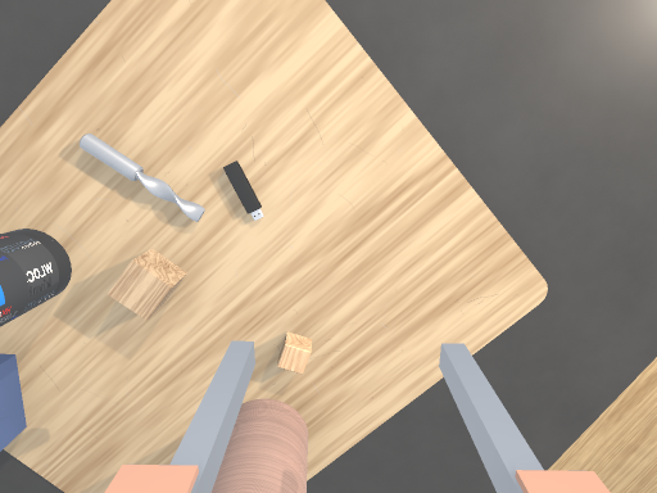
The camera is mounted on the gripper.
The distance from the camera to the cube located at (294, 353) is 11.7 inches.
Measured point to point, the cube located at (294, 353) and the mug located at (264, 451) are 2.9 inches apart.
The Euclidean distance from the plug located at (244, 189) to the block located at (146, 284) measures 3.9 inches.
From the viewpoint of this photo, pixel (281, 461) is 10.8 inches away.
The direct distance between pixel (261, 306) and pixel (281, 461) works out to 4.6 inches.
